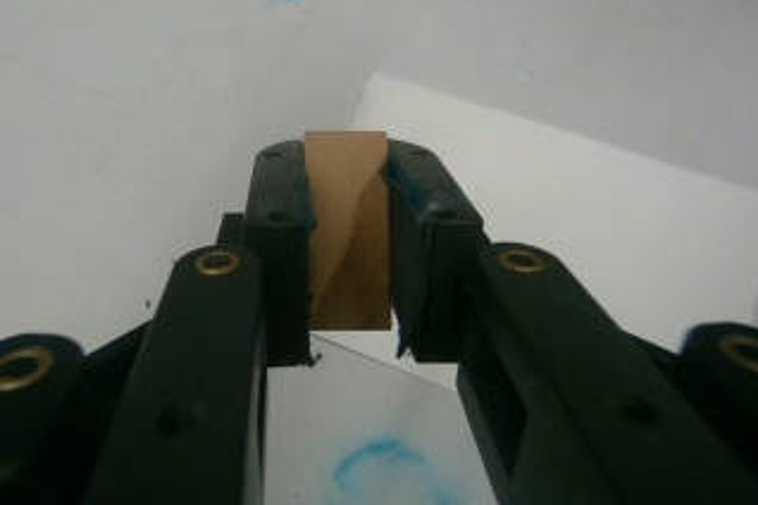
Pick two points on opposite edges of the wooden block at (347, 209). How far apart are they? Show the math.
Actual size ≈ 4.0 cm
Endpoints: (346, 131), (349, 329)
Size in pixels = √((349 − 346)² + (329 − 131)²) = 198 px
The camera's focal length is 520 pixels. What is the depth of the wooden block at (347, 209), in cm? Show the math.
Depth = focal length × actual size / size in pixels = 520 × 4.0 / 198 = 10.5 cm
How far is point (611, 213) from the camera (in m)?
0.187
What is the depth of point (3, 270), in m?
0.201
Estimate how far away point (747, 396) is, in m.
0.057
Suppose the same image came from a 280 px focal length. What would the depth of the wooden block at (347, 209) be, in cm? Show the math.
Depth = focal length × actual size / size in pixels = 280 × 4.0 / 198 = 5.7 cm
